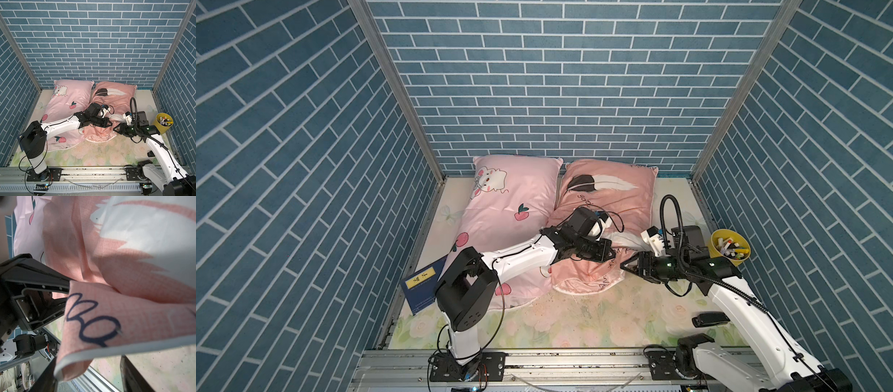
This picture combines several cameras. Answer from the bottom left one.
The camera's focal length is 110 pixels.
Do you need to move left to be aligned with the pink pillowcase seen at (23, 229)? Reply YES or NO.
YES
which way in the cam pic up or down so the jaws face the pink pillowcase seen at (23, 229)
Move the hand up.
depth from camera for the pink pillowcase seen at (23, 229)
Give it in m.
That's 0.371 m.
